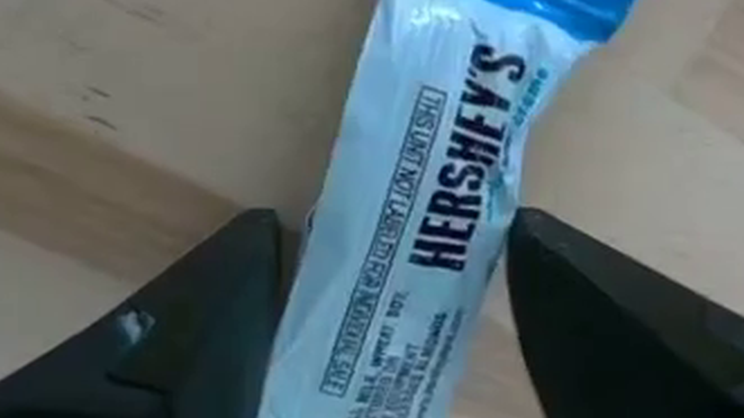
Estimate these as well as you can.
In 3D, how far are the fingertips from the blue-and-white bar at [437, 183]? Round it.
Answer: Looks like 0.02 m.
